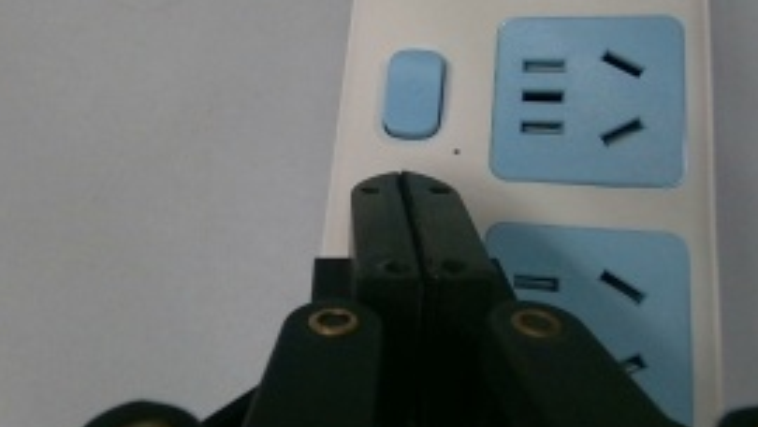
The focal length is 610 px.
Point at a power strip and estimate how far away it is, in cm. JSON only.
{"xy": [523, 94], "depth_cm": 11.8}
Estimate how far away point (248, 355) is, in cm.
14.8
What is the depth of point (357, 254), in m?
0.078
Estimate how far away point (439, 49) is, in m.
0.125
